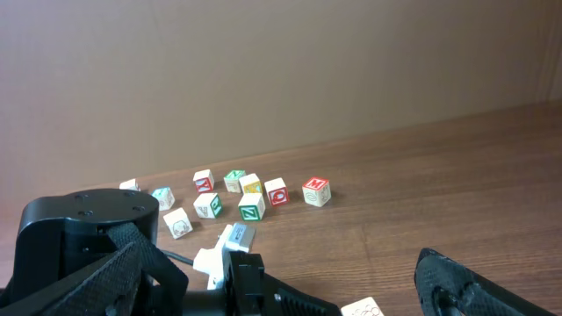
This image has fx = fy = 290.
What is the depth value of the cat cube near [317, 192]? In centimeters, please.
The camera is 41.9 centimeters from the cat cube near [317, 192].

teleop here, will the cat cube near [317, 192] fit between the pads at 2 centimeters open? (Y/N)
N

